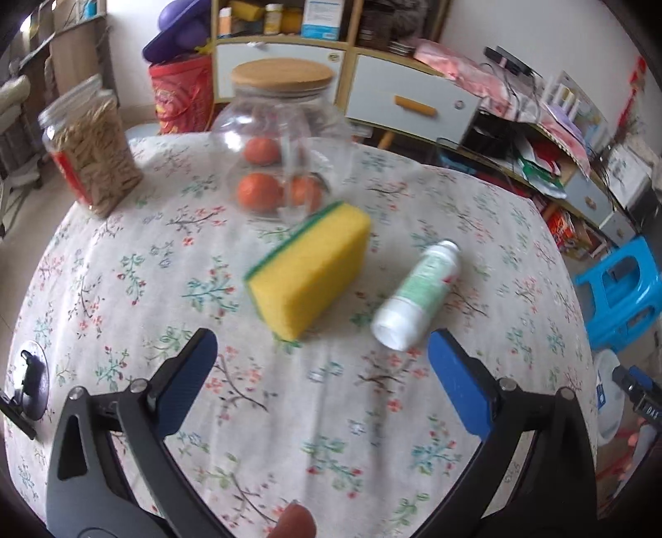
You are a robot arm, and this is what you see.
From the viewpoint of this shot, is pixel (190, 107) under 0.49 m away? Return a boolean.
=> False
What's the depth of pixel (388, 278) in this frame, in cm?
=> Around 21.3 cm
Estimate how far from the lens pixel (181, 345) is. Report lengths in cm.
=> Around 15.5 cm
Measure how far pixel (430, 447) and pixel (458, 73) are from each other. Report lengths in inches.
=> Around 30.3 in
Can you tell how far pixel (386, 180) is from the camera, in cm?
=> Around 28.7 cm
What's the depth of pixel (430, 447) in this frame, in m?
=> Around 0.139 m
